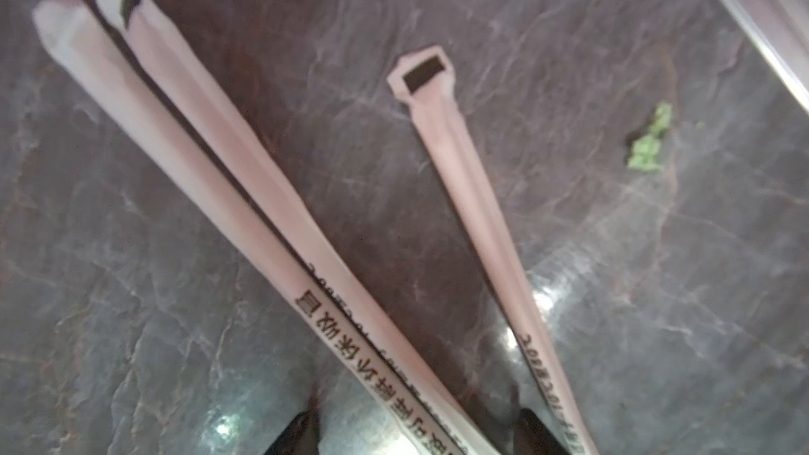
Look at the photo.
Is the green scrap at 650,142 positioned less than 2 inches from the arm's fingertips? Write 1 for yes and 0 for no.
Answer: 0
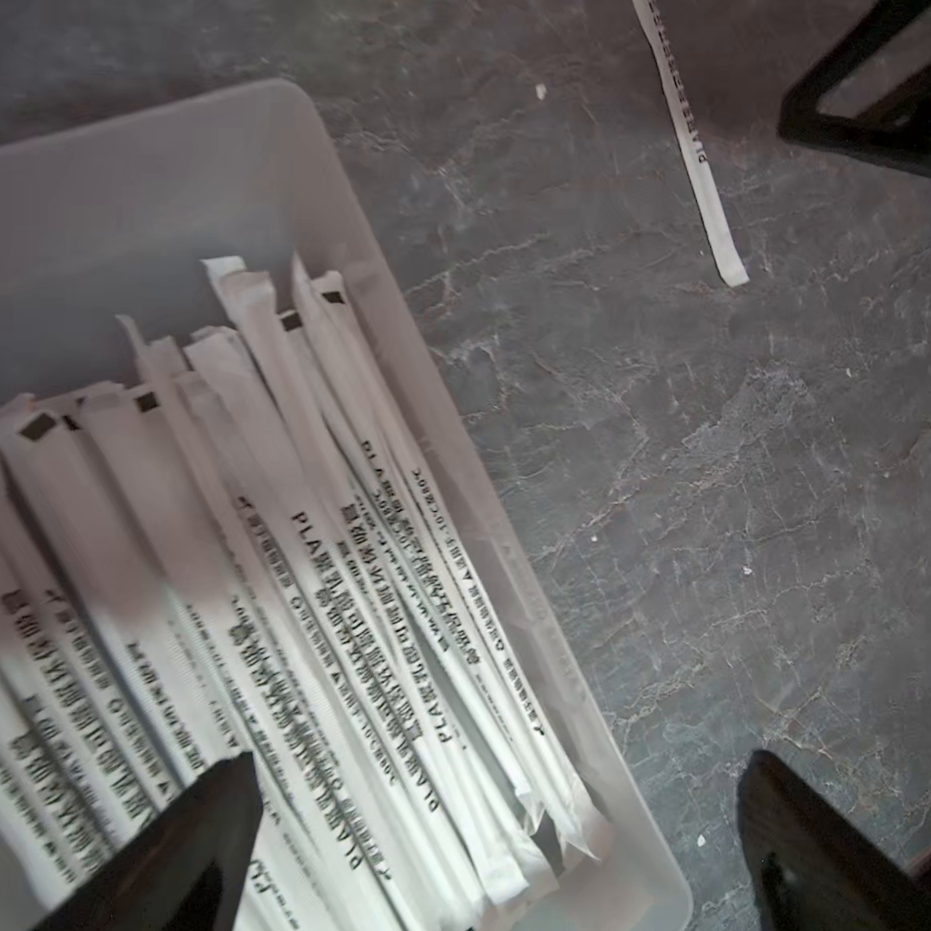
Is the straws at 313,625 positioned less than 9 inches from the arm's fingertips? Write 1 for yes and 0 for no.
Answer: 1
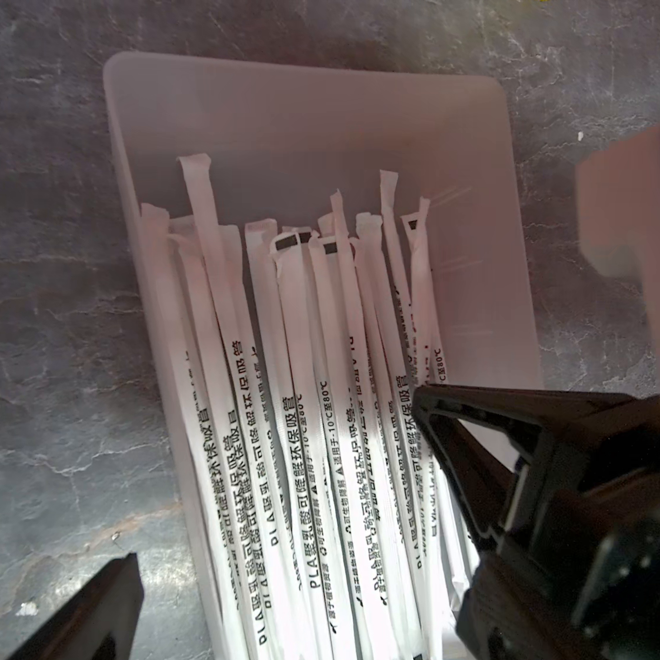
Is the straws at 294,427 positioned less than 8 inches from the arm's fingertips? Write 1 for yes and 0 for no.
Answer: 1
